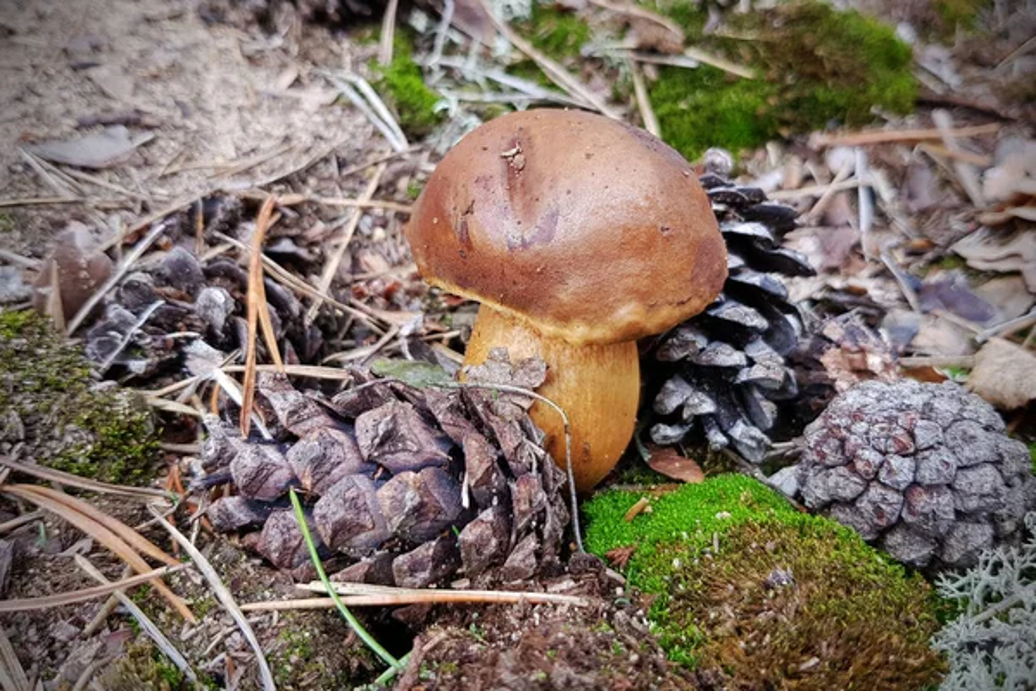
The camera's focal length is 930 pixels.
Operator: Any idea how wide the mushroom stem is?
Robot: 2.0 centimeters
Operator: Sanity check: how long is the fallen leaf near x=92, y=149 really?
Robot: 2.4 centimeters
Operator: Find the true width of the mushroom near x=572, y=259.
Robot: 5.0 centimeters
